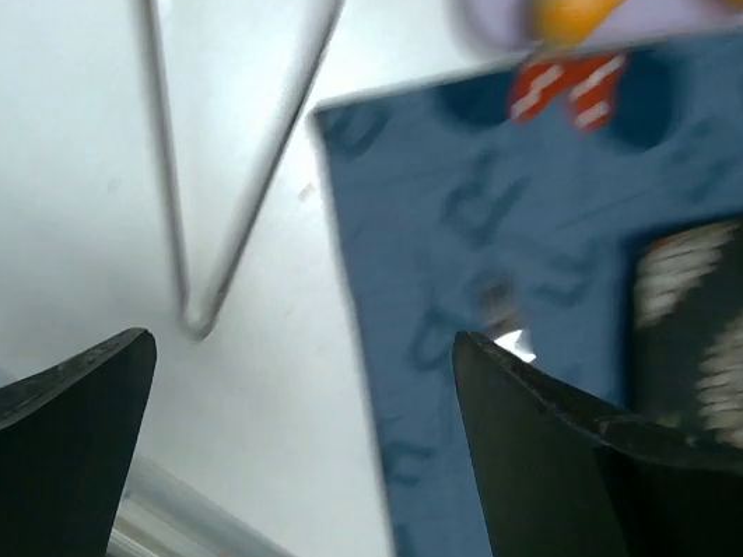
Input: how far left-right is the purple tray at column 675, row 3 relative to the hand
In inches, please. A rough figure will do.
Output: 10 inches right
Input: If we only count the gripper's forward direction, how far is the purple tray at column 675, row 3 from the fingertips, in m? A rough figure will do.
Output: 0.30 meters
